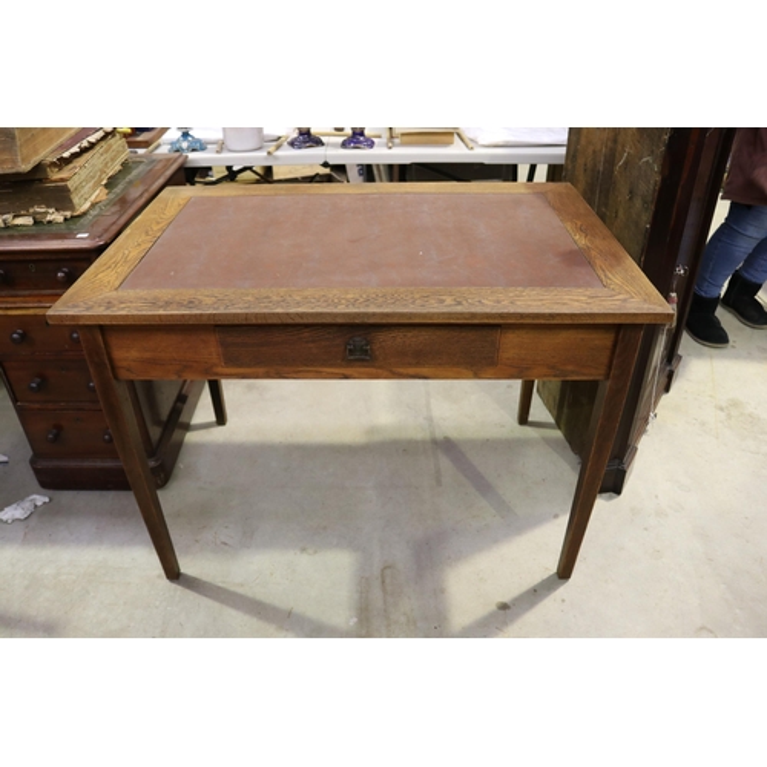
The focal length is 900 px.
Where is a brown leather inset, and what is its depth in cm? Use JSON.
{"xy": [365, 244], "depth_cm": 173.4}
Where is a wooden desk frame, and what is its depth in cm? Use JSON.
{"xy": [370, 313], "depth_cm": 152.6}
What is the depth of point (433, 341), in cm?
158.0
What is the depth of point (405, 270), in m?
1.639
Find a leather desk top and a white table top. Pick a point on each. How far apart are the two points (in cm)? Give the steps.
Leather desk top: pixel (362, 261), depth ≈ 167.3 cm
White table top: pixel (361, 154), depth ≈ 259.2 cm
Difference across the image ≈ 43.5 cm
Depth difference = 259.2 − 167.3 = 91.9 cm
Distance = √(difference across the image² + depth difference²) = √(43.5² + 91.9²) = 101.7 cm
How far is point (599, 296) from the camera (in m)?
1.558
